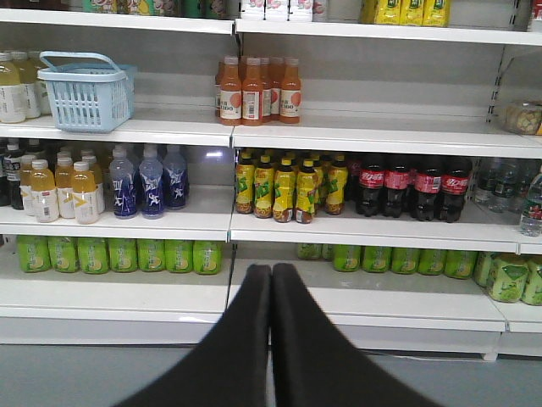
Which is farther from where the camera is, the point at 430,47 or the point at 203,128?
the point at 430,47

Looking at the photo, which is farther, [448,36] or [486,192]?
[486,192]

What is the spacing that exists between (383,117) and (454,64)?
0.937 feet

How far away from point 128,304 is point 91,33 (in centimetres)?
89.7

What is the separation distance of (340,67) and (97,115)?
0.80 m

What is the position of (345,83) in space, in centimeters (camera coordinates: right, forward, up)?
(26.9, 146.5, 37.4)

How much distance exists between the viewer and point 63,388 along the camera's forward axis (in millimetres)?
1205

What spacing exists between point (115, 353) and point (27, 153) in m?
0.68

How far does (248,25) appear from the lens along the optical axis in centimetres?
105.8

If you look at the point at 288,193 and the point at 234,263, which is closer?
the point at 288,193

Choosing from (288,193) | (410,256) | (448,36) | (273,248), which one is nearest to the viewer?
(448,36)

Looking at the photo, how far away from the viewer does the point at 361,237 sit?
1287mm

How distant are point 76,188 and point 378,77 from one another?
3.406 ft

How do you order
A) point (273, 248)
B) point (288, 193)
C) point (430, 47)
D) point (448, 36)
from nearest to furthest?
point (448, 36) → point (288, 193) → point (430, 47) → point (273, 248)

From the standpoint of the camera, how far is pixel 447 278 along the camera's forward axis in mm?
1543

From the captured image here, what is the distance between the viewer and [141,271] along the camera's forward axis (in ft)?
4.93

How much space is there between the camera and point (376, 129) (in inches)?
51.71

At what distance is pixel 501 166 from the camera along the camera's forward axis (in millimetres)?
1458

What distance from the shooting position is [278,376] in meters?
0.10

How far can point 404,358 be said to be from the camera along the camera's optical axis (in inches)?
54.67

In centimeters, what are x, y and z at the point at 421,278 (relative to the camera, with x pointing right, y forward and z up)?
(55.4, 153.1, -31.9)

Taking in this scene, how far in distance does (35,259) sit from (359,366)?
1.62 metres

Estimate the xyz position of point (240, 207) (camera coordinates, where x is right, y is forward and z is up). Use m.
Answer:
(-0.092, 1.390, -0.055)
